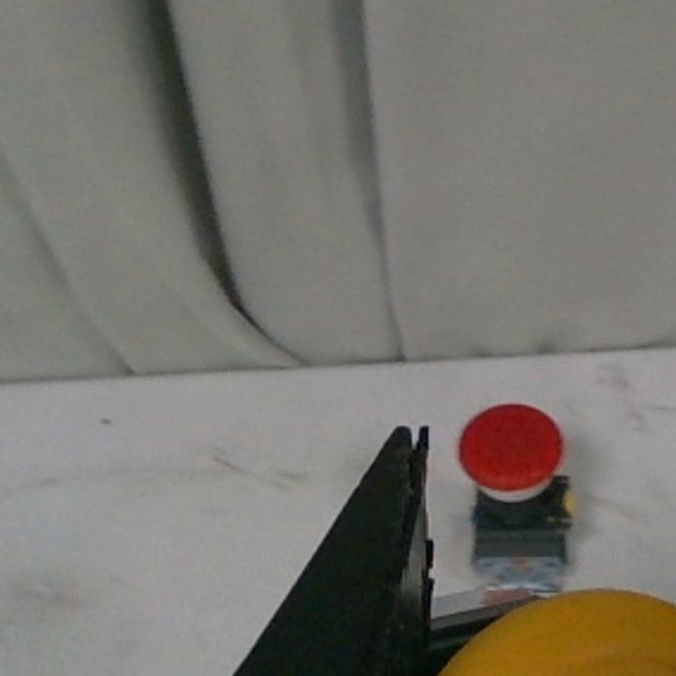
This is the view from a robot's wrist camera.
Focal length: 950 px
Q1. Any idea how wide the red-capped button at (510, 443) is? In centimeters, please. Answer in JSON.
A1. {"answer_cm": 3.6}

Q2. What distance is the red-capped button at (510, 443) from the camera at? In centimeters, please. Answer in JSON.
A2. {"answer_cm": 33.5}

